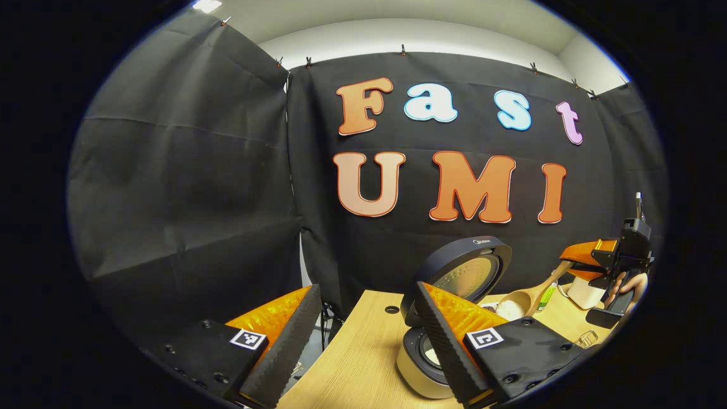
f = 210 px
Question: Please report the distance between the lens and point 409,349. Report lengths in centimeters. No need to be exact.
Answer: approximately 31 cm

Question: What's the depth to point 282,324? Report lengths in centimeters. No need to be exact.
Answer: approximately 9 cm

Question: How much distance lies between point 283,261 and point 367,144, point to point? Report lengths in centimeters. No need to be exact.
Answer: approximately 73 cm

Question: quick q: point 409,123 farther from cam than point 343,187?
Answer: no

